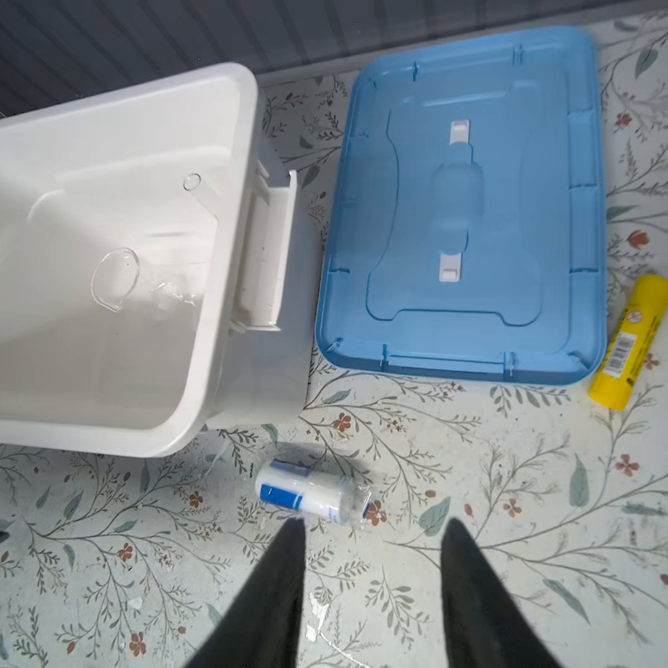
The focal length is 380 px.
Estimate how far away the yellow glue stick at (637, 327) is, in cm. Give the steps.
Physical size ≈ 10.0 cm
Edges: (604, 406), (659, 276)
Apparent size = √((659 - 604)² + (406 - 276)²) = 141 px
Distance = focal length · physical size / apparent size = 380 · 10.0 / 141 = 27.0 cm
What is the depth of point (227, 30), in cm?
47.5
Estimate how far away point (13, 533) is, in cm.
41.2
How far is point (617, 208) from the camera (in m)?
0.323
